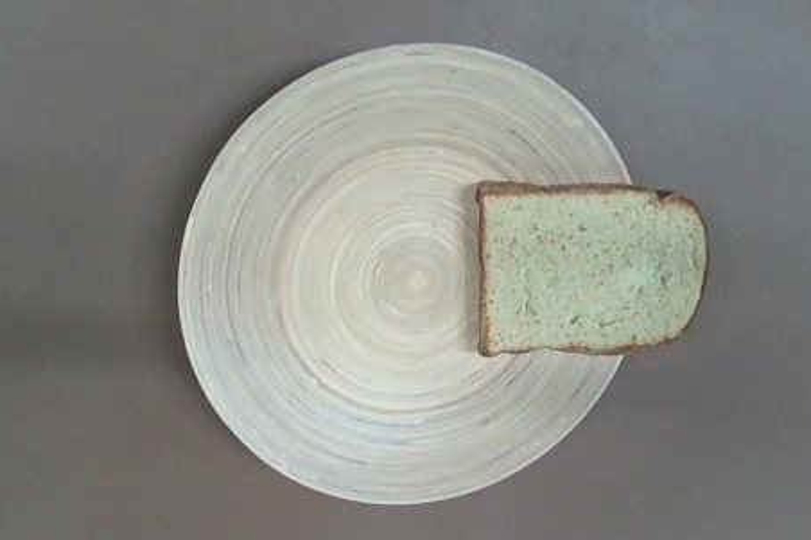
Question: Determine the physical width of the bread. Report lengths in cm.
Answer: 14.0 cm

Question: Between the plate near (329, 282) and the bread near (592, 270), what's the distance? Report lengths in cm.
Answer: 17.1 cm

